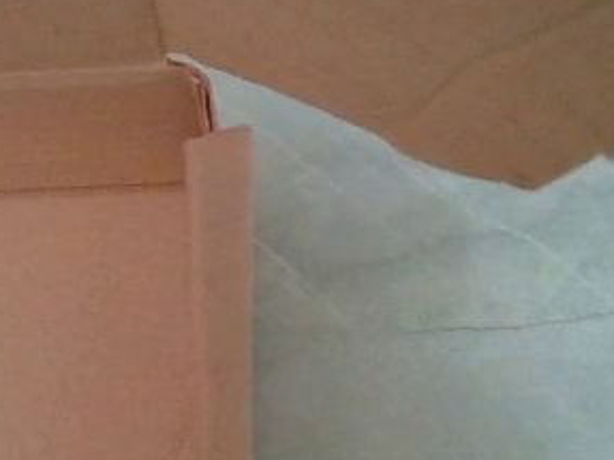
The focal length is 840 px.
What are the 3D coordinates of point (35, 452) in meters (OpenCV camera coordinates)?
(-0.040, 0.033, 0.118)

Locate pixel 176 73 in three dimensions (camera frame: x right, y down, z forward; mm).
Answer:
(-14, -16, 88)

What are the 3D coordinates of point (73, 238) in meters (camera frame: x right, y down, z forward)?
(-0.034, 0.001, 0.120)

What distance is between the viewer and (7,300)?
0.391 feet

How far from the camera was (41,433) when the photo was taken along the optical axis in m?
0.12

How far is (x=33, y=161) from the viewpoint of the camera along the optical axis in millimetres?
109

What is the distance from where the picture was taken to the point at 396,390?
0.13m

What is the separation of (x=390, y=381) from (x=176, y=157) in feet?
0.15

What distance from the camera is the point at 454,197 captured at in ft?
0.42

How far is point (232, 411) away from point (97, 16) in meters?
0.04

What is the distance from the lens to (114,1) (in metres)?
0.07

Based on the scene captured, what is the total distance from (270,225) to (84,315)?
31mm

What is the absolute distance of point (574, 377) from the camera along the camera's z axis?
12.4 cm

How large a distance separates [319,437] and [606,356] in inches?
1.69

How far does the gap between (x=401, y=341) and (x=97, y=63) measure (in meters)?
0.06

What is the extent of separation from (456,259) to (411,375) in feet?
0.06

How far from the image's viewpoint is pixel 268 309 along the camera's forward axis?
0.13 m

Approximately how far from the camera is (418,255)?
12.7 centimetres
